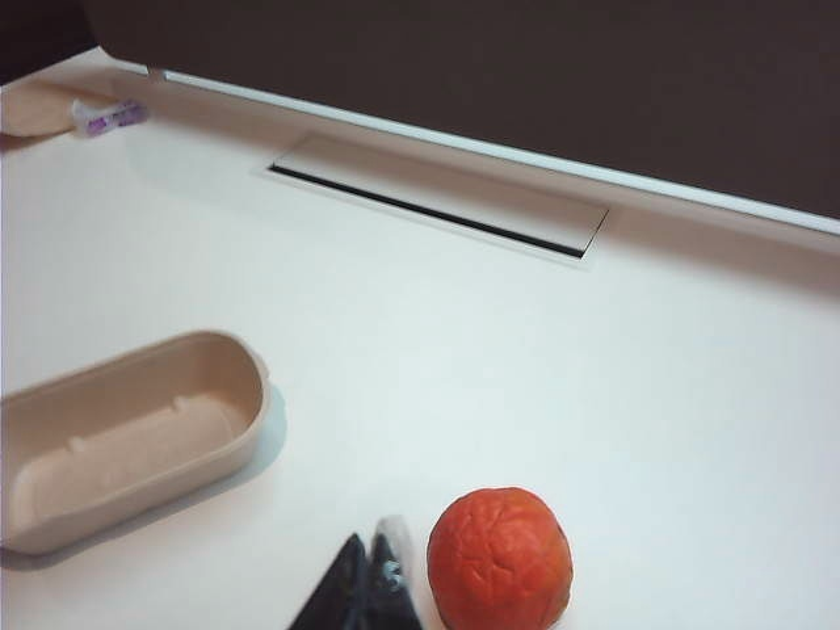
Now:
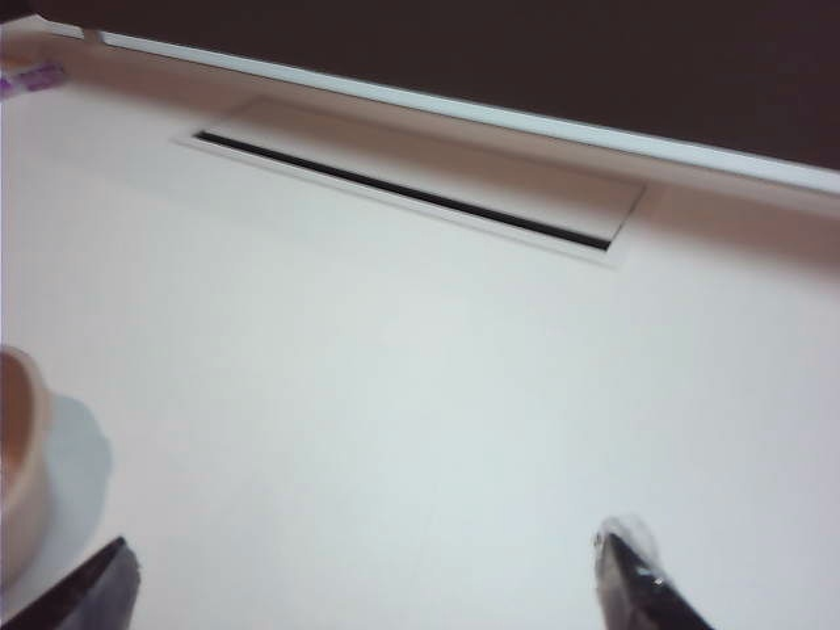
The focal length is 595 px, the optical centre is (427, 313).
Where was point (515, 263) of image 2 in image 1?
[518, 268]
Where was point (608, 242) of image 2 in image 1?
[582, 251]
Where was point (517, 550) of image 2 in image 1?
[528, 440]
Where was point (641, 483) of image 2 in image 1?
[599, 404]
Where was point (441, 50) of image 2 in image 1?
[457, 104]
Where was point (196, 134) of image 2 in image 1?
[268, 167]
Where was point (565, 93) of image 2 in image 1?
[550, 138]
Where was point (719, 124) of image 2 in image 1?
[660, 164]
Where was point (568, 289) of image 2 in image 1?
[555, 286]
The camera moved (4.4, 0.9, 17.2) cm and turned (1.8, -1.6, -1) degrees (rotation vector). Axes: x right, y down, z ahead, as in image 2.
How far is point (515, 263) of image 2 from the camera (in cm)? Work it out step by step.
Same point in image 1: (518, 268)
Lens distortion: small
With the camera's turn undone = (518, 268) rotated by (-1.8, 1.6, 1) degrees = (536, 288)
Parallax in y = 288 - 263 = 25 px
Pixels from centre = 288 - 313 = -25 px
Depth = (focal length · move down - pixels from centre · move ahead) / parallax = (595 · 0.9 - (-25) · 17.2) / 25 = (535.5 - (-430)) / 25 = 965.5 / 25 = 38.6 cm
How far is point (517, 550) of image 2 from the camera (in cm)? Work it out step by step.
Same point in image 1: (528, 440)
Lens distortion: small
With the camera's turn undone = (528, 440) rotated by (-1.8, 1.6, 1) degrees = (544, 462)
Parallax in y = 462 - 550 = -88 px
Pixels from centre = 462 - 313 = 149 px
Depth = (focal length · move down - pixels from centre · move ahead) / parallax = (595 · 0.9 - 149 · 17.2) / (-88) = (535.5 - 2562.8) / (-88) = -2027.3 / (-88) = 23.0 cm
